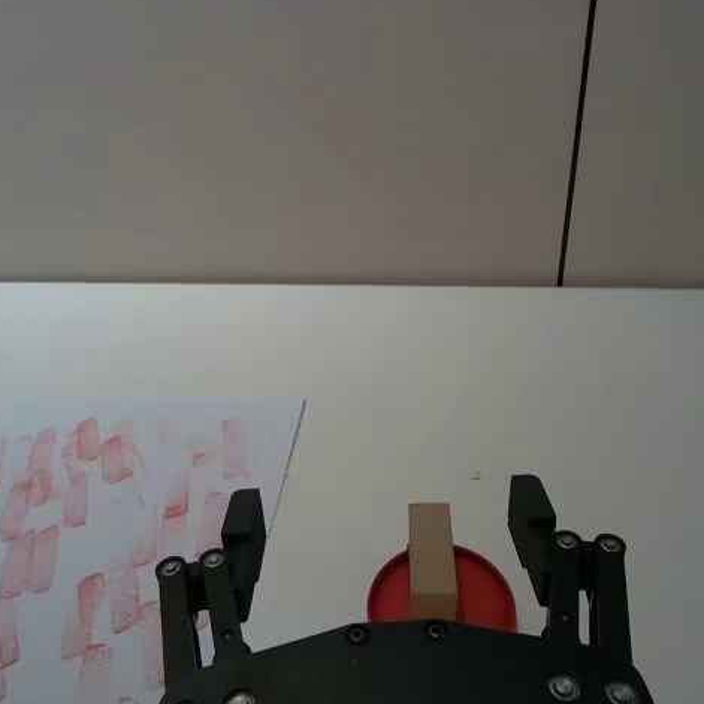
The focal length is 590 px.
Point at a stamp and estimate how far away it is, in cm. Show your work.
Position in the image: (429, 558)
Edges: (408, 562), (454, 560)
Span in pixels = sqrt((454 - 408)^2 + (562 - 560)^2) = 46 px
True span ≈ 1.9 cm
Depth = focal length * true span / span in pixels = 590 * 1.9 / 46 = 24.4 cm
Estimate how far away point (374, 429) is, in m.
0.355
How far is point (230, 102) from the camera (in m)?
0.417
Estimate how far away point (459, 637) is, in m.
0.111
